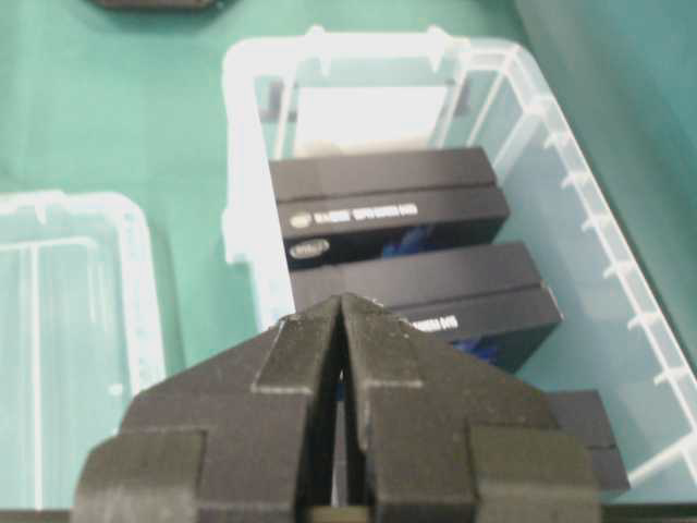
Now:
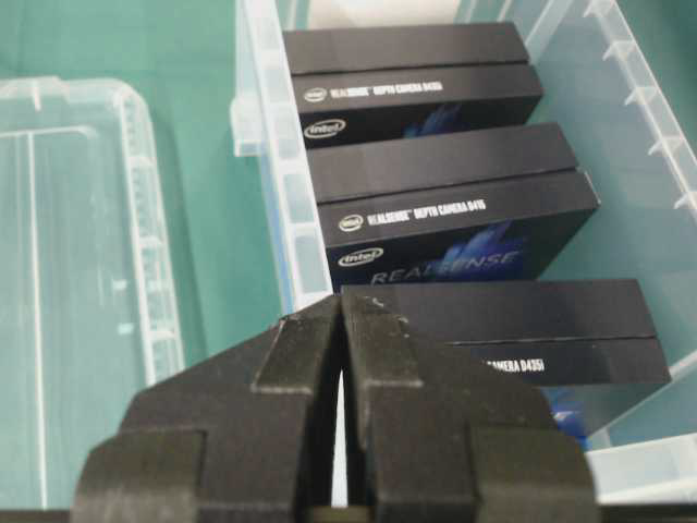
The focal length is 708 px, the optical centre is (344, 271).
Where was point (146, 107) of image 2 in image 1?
[144, 219]
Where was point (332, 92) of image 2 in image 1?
[316, 217]
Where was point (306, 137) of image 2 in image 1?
[291, 258]
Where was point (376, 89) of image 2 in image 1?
[356, 214]
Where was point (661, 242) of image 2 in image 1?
[618, 357]
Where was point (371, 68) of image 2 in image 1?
[353, 193]
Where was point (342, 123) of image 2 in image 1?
[325, 244]
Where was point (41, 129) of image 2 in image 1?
[45, 241]
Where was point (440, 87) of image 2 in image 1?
[415, 210]
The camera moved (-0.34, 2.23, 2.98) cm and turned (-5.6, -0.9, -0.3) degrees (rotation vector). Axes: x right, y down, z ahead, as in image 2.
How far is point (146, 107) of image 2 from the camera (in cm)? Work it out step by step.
In image 1: (144, 219)
Lens distortion: small
Without the rotation = (144, 219) rotated by (5.6, 0.9, 0.3) degrees = (154, 148)
Parallax in y = 148 − 107 = 41 px
Pixels from centre = 148 − 271 = -123 px
Depth = (focal length × move down − pixels from centre × move ahead) / parallax = (708 × 2.23 − (-123) × 2.98) / 41 = (1578.84 − (-366.54)) / 41 = 1945.38 / 41 = 47.4 cm
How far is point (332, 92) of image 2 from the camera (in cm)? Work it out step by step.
In image 1: (316, 217)
Lens distortion: small
Without the rotation = (316, 217) rotated by (5.6, 0.9, 0.3) degrees = (327, 147)
Parallax in y = 147 − 92 = 55 px
Pixels from centre = 147 − 271 = -124 px
Depth = (focal length × move down − pixels from centre × move ahead) / parallax = (708 × 2.23 − (-124) × 2.98) / 55 = (1578.84 − (-369.52)) / 55 = 1948.36 / 55 = 35.4 cm
